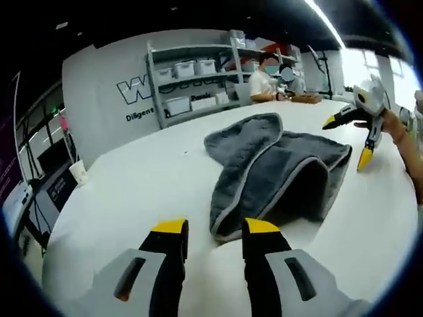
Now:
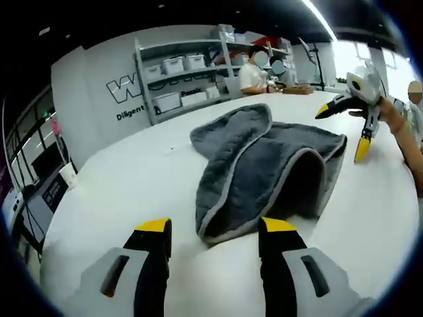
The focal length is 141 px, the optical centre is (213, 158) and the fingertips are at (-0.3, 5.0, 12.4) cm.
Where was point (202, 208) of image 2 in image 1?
[217, 208]
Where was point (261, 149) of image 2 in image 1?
[272, 157]
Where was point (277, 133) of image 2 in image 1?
[286, 142]
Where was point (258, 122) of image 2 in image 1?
[269, 131]
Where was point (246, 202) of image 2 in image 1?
[256, 205]
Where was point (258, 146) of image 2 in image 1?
[269, 154]
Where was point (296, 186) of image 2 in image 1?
[303, 191]
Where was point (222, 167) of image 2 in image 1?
[236, 173]
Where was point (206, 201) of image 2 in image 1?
[220, 202]
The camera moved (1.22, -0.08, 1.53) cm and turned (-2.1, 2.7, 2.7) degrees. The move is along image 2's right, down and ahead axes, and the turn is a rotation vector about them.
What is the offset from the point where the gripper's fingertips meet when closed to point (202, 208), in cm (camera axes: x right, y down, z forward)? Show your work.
Same point in image 1: (217, 208)
Lens distortion: small
With the camera's turn undone = (217, 208) rotated by (2.1, -2.7, -2.7) degrees = (213, 202)
Disparity in x = 213 - 202 = 11 px
Pixels from centre = 213 - 213 = 0 px
Depth = (focal length × move right - pixels from centre × move ahead) / disparity = (141 × 1.22 - 0 × 1.53) / 11 = (172.02 - 0) / 11 = 172.02 / 11 = 15.6 cm
Right of the camera ≈ -1.3 cm
Down from the camera ≈ 5.8 cm
From the fingertips = (right, down, depth) - fingertips = (-1.3, 5.8, 15.6) - (-0.3, 5.0, 12.4) = (-1.0, 0.8, 3.2) cm
Between the fingers? no
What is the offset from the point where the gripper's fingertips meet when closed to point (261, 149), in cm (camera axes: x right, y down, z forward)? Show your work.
Same point in image 1: (272, 157)
Lens distortion: small
With the camera's turn undone = (272, 157) rotated by (2.1, -2.7, -2.7) degrees = (264, 149)
Disparity in x = 264 - 261 = 3 px, too small to triangulate
Depth ≈ 21.3 cm
Right of the camera ≈ 7.5 cm
Down from the camera ≈ -1.3 cm
From the fingertips = (right, down, depth) - fingertips = (7.5, -1.3, 21.3) - (-0.3, 5.0, 12.4) = (7.8, -6.3, 8.9) cm
Between the fingers? no
